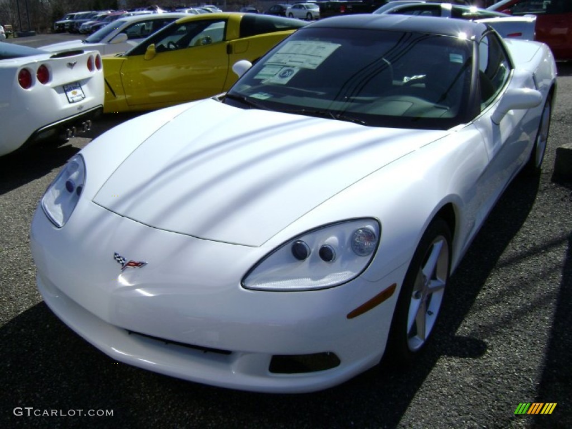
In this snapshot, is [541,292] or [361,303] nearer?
[361,303]

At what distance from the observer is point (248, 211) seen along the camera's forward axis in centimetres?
218

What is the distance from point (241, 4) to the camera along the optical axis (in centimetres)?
5978

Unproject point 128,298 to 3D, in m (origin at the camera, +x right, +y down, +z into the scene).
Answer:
(-0.54, 0.29, 2.00)

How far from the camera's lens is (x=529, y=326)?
276 centimetres

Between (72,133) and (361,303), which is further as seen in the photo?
(72,133)

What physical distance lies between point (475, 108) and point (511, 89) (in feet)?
1.14

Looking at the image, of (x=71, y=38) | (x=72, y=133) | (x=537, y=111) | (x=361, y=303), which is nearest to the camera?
(x=361, y=303)

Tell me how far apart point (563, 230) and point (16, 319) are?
3311 mm

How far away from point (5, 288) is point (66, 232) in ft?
3.32

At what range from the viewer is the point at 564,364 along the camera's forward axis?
2492 mm

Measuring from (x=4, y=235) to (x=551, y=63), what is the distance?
4322 millimetres

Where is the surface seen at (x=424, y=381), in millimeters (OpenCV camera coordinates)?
(567, 681, 2379)

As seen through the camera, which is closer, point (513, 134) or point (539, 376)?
point (539, 376)

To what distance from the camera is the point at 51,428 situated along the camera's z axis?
6.95 feet

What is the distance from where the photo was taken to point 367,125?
2826 mm

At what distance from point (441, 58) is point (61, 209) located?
2.15 meters

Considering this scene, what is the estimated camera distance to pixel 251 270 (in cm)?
197

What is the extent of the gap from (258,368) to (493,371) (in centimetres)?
108

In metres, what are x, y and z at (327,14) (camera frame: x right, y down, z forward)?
(2.69, -13.08, 38.12)

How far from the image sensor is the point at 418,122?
2834 mm

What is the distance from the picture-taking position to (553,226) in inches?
154

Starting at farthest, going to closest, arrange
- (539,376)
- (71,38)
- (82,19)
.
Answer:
(82,19) > (71,38) > (539,376)
